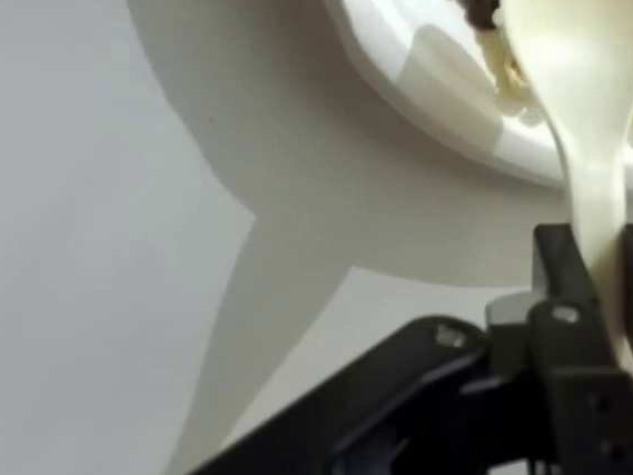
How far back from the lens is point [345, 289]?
Around 24.9 centimeters.
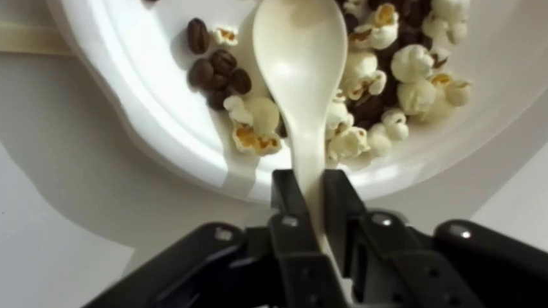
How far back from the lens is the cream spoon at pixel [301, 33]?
Around 17.9 centimeters.
